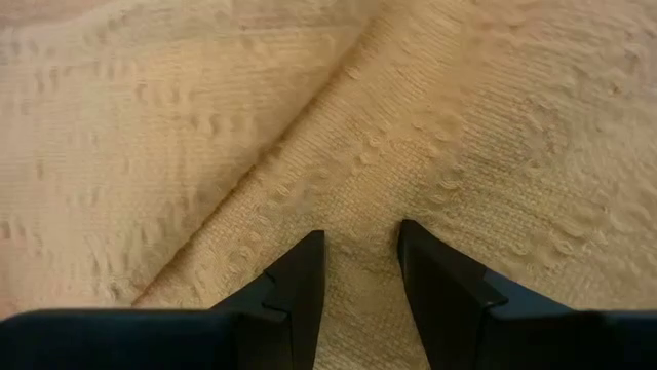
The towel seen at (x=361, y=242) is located 6 millimeters from the end effector's fingertips.
